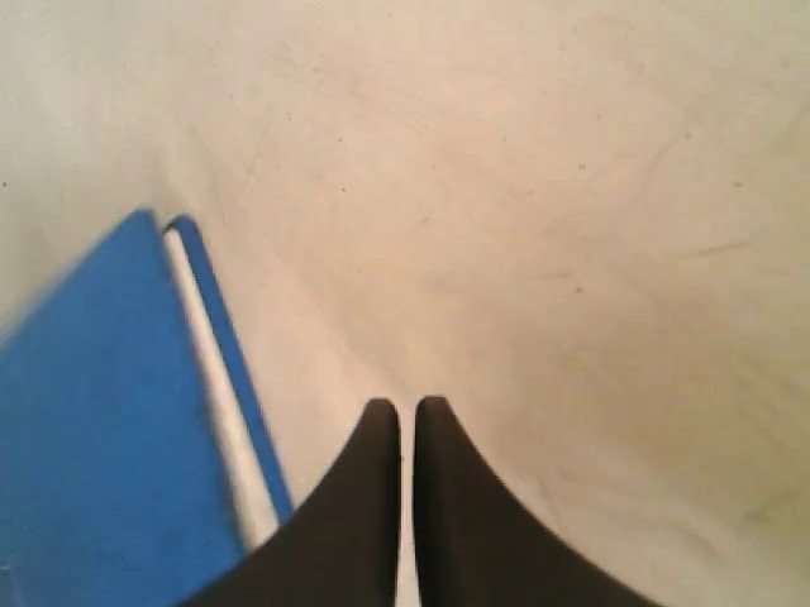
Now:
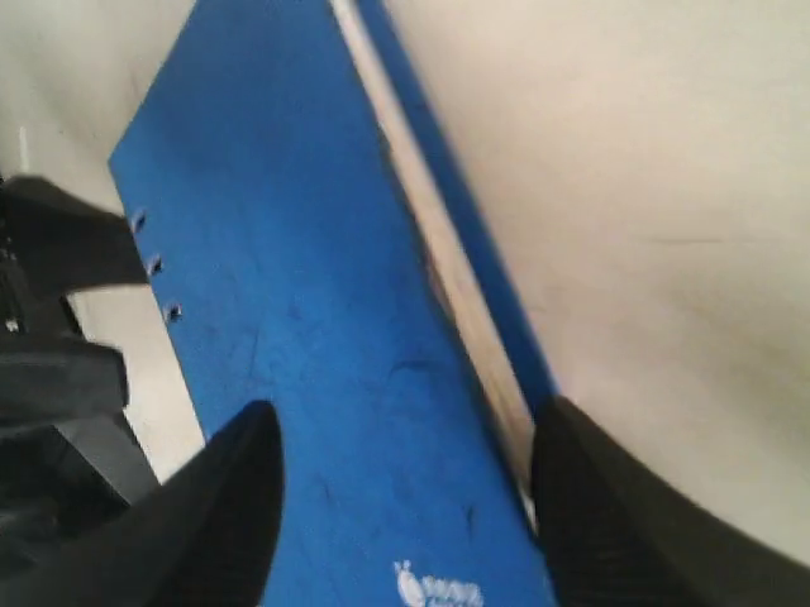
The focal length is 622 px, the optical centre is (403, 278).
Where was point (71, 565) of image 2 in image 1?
on the gripper
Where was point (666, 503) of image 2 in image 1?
on the gripper
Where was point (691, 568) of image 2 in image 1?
on the gripper
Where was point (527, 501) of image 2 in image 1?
on the gripper
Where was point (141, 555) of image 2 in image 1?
on the gripper
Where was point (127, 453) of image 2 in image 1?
out of view
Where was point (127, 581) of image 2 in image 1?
on the gripper
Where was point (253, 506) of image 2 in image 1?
on the gripper
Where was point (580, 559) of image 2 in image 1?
on the gripper
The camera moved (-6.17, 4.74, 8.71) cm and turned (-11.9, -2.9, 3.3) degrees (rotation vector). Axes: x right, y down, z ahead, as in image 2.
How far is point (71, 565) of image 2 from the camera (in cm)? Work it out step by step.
In image 1: it moves with the camera, so can't triangulate
Estimated depth ~ 6.7 cm
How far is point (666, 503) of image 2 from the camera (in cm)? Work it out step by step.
In image 1: it moves with the camera, so can't triangulate
Estimated depth ~ 8.1 cm
